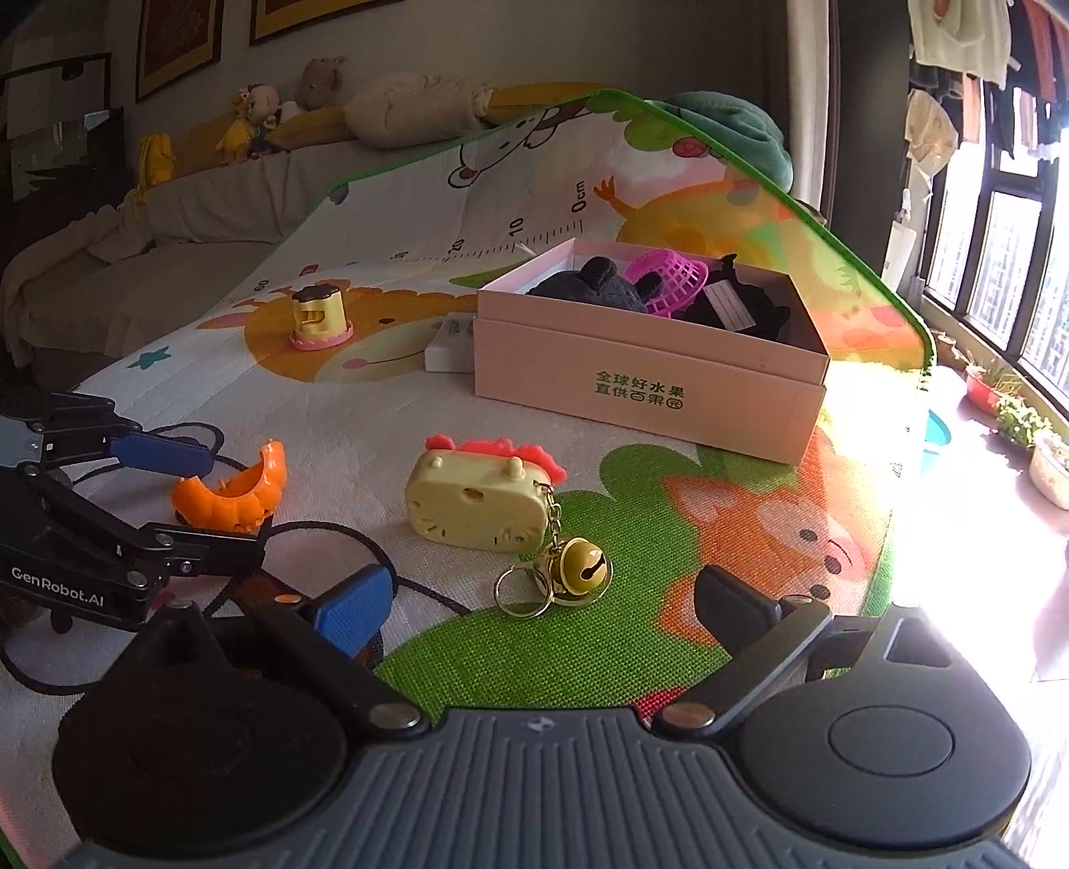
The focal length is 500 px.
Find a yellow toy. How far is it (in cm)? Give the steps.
Location: (476, 493)
Edge pixels: (409, 479), (547, 505)
Size in the image = √((547 − 409)² + (505 − 479)²) = 140 px
Actual size ≈ 5.3 cm
Depth = focal length × actual size ÷ size in the image = 500 × 5.3 ÷ 140 = 18.9 cm
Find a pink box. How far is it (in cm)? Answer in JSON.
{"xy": [718, 388], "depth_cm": 25.2}
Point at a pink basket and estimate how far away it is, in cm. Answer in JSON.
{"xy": [685, 276], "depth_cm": 35.4}
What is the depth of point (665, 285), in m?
0.353
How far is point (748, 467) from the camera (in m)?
0.260
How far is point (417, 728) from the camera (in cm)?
5.4
